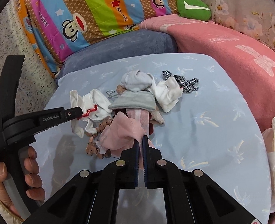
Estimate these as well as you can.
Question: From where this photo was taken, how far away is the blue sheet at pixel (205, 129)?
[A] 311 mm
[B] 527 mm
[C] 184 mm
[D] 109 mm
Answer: [C]

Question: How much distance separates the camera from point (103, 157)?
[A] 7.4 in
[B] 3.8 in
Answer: [A]

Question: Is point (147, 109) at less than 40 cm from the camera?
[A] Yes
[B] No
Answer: [A]

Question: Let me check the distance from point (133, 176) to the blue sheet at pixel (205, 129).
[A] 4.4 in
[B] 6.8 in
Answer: [B]

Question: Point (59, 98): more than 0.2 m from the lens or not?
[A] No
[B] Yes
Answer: [B]

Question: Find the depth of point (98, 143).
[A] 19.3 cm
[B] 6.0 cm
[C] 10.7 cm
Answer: [A]

